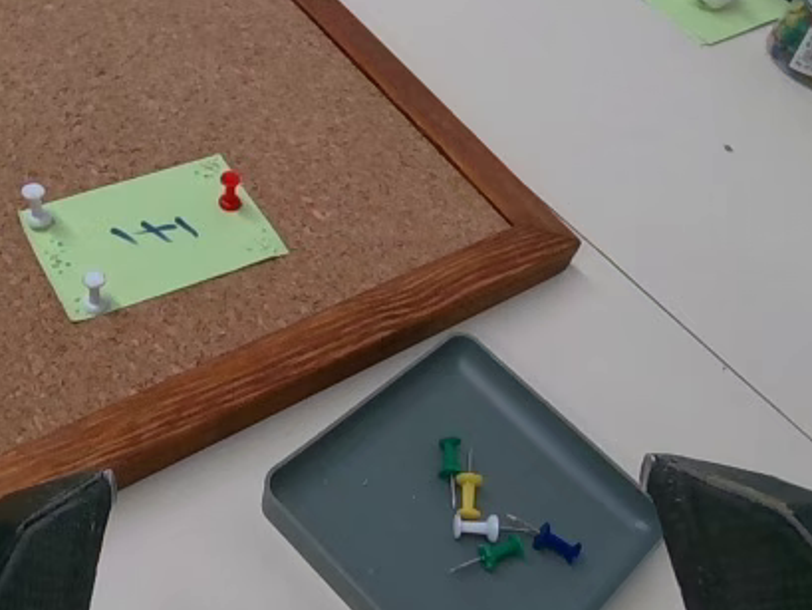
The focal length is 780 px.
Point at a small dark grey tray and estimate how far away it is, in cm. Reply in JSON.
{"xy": [360, 497], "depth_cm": 22.4}
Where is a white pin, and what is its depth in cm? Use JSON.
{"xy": [36, 217], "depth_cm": 24.3}
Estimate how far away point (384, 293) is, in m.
0.255
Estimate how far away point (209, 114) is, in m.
0.286
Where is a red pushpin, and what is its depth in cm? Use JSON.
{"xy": [231, 203], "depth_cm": 26.2}
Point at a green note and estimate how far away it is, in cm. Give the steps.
Position in the image: (155, 233)
Endpoints: (44, 268), (252, 201)
Span in the image = √((252 − 44)² + (268 − 201)²) = 219 px
Physical span ≈ 7.3 cm
Depth = focal length × physical span / span in the image = 780 × 7.3 / 219 = 26.0 cm
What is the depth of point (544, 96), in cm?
34.6
